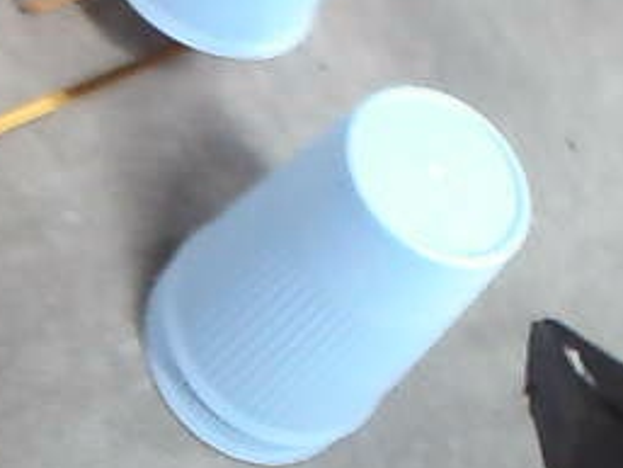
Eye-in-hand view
Looking at this photo, is the surface at 478,100 or the surface at 612,464 farther from where the picture was taken?
the surface at 478,100
What's the spatial distance between the surface at 612,464 and the surface at 316,105? No need to be exact.
approx. 15 inches
Could you estimate how far the surface at 110,449 is from the camera? No need to be exact.
approx. 14 inches
